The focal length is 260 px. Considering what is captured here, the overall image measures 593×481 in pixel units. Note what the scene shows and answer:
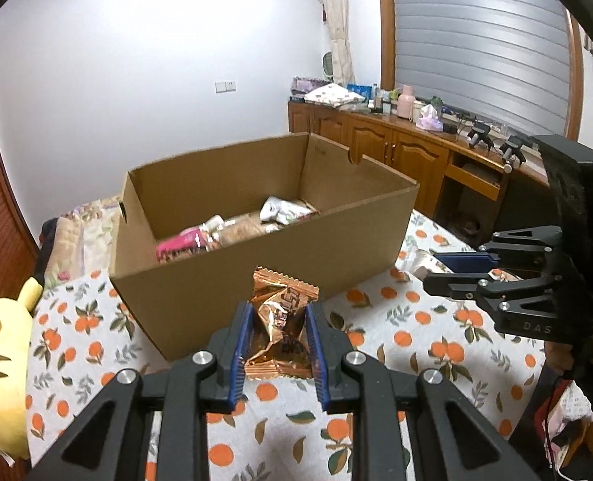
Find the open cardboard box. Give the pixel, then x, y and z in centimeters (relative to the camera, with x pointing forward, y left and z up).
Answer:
(242,292), at (20.3, 4.4, -4.2)

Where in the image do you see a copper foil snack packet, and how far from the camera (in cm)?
(281,329), 11.6 cm

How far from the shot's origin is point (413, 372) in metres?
0.210

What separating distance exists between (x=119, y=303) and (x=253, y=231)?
20.3cm

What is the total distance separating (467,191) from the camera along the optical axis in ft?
4.490

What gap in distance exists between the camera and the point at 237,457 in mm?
145

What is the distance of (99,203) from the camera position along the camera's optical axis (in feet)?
3.270

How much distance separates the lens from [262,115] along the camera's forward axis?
2072 millimetres

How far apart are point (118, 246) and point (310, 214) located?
30.4 cm

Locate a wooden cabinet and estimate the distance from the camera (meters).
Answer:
(388, 140), 1.429 meters

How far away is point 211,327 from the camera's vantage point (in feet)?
0.693

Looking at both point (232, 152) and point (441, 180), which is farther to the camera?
point (441, 180)

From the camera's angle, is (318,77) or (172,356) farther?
(318,77)

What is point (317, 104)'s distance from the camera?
178.7 cm

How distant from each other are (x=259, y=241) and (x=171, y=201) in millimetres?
243

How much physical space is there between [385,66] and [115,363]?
2195mm

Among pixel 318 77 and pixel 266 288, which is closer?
pixel 266 288

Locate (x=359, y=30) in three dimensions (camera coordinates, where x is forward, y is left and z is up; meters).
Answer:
(1.550, -0.552, 1.738)

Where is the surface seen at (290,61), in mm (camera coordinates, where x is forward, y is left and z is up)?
(1887, 29, 1605)

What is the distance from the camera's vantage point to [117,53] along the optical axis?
1.090 m

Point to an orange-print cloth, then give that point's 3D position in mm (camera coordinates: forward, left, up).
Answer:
(409, 341), at (240, -122, -107)

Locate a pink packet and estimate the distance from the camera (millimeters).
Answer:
(179, 245), 307 millimeters
